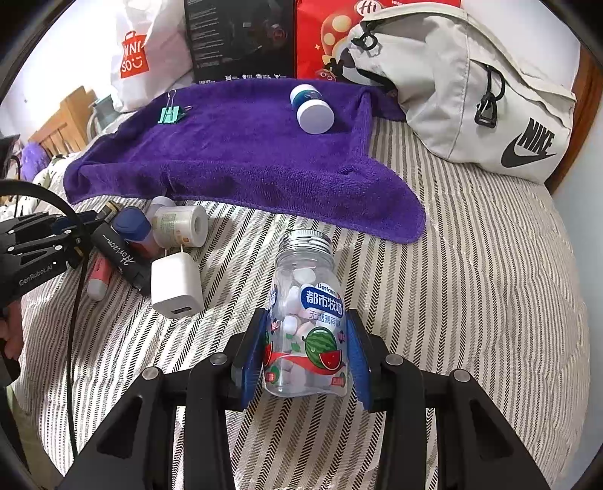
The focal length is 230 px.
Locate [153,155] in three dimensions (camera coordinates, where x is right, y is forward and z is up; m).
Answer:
(-0.178, 0.208, 0.117)

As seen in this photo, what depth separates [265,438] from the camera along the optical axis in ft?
0.294

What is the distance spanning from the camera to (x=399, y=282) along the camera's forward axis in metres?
0.136

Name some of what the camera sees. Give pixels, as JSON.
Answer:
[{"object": "clear plastic mint jar", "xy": [307, 321]}]

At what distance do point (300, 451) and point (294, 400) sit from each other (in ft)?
0.097

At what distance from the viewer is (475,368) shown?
104 mm

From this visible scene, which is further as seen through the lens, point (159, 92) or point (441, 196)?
point (159, 92)

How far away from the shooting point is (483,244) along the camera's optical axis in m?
0.152

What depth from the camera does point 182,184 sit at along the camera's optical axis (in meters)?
0.153

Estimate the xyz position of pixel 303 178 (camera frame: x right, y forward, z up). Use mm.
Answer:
(-2, 131, 45)

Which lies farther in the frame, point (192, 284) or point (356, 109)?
point (356, 109)

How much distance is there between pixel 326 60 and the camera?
246mm

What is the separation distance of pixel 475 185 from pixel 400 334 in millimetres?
191

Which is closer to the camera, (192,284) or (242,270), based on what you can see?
(192,284)

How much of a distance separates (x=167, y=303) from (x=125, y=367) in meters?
0.061

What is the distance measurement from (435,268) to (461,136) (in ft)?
0.490

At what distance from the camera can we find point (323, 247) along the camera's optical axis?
126 mm

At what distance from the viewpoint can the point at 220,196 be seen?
16.1 cm
